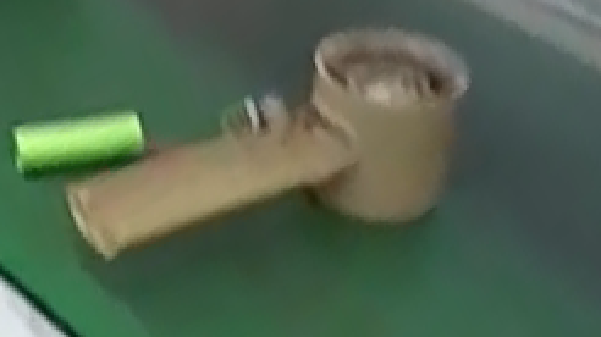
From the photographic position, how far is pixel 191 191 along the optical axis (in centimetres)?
55.2

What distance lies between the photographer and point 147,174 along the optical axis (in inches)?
22.31

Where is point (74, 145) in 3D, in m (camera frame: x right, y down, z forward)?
(-0.088, -0.009, 0.591)

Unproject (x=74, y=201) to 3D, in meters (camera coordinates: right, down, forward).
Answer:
(-0.080, 0.012, 0.535)

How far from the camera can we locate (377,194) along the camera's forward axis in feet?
1.905

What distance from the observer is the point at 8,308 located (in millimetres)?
514

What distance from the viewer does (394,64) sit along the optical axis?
1.932 feet

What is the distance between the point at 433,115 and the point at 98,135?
0.130m

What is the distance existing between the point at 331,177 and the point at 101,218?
0.086 m

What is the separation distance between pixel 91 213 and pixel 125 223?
0.014 metres

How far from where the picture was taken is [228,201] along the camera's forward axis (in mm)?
545

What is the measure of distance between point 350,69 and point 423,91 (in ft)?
0.095

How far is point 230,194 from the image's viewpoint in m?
0.547

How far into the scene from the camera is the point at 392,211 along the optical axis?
589mm

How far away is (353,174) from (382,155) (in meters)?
0.014

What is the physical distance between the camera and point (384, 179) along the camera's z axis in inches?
22.80

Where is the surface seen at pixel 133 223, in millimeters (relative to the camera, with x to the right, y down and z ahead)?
(-59, 19, 536)
